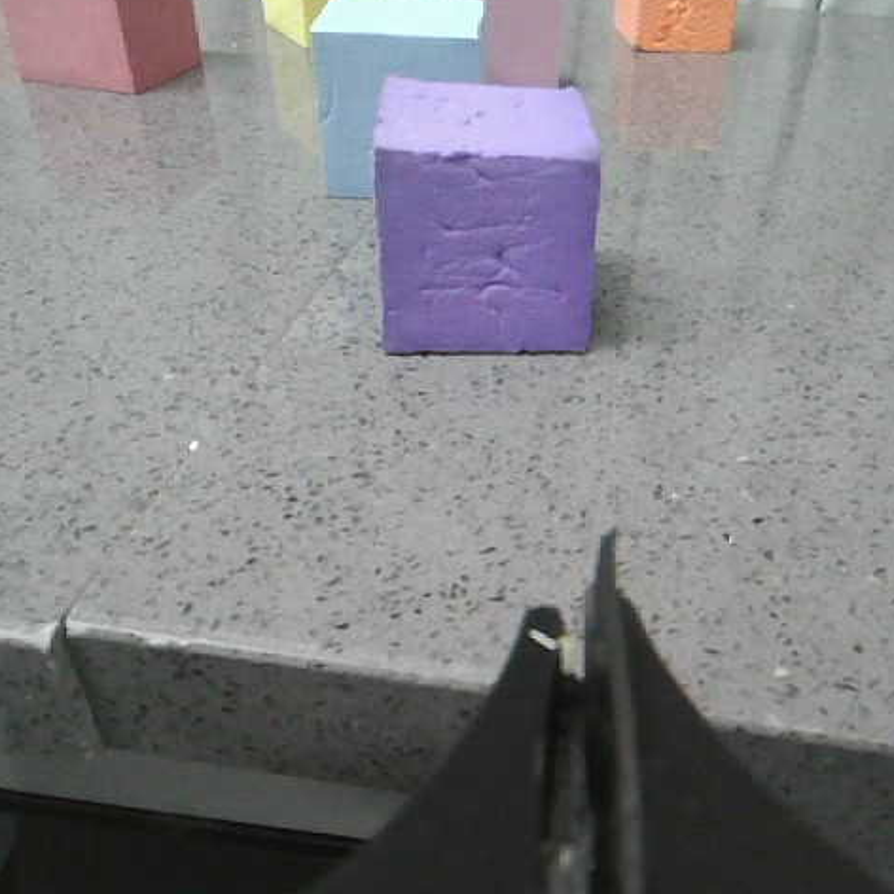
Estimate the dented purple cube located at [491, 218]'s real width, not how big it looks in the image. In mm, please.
58 mm
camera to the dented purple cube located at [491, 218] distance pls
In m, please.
0.244 m
